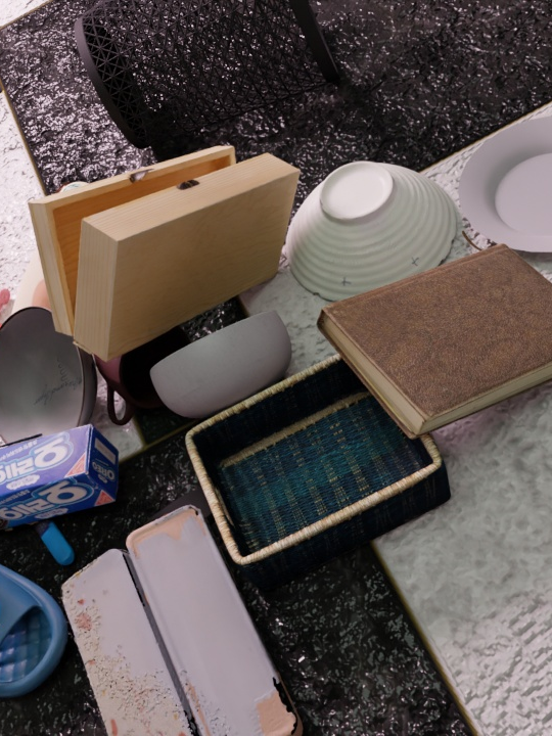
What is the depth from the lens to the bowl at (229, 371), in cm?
85.8
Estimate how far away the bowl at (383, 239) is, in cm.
93.8
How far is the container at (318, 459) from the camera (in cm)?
80.3
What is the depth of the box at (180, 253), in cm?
88.8
